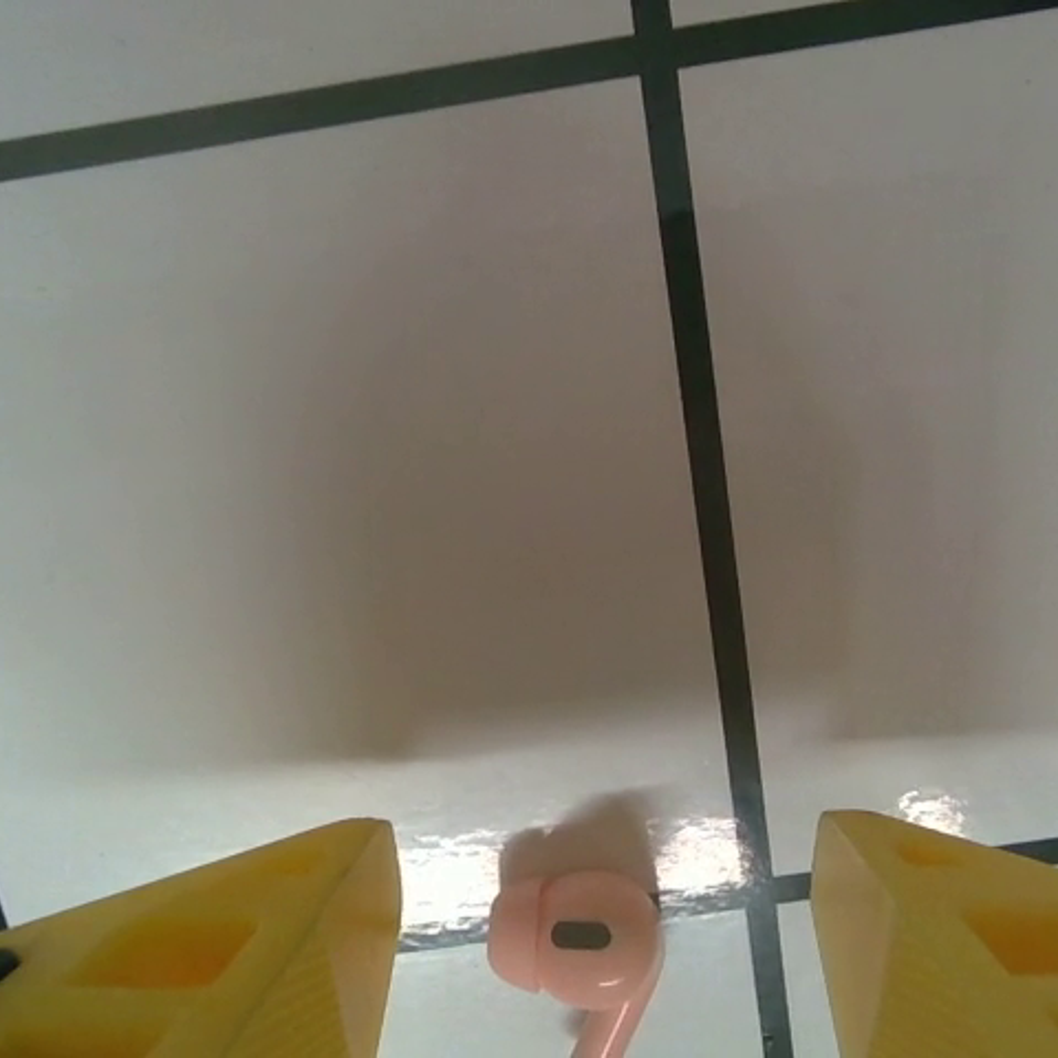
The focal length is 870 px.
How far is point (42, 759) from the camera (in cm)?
10.8
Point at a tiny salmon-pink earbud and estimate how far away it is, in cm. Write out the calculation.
Position in the image: (574, 937)
Endpoints: (490, 964), (660, 964)
Span in pixels = 660 − 490 = 170 px
Physical span ≈ 2.1 cm
Depth = focal length × physical span ÷ span in pixels = 870 × 2.1 ÷ 170 = 10.7 cm
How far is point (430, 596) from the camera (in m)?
0.103
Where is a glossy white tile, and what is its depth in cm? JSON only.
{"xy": [995, 247], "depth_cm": 9.4}
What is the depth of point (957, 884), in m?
0.072
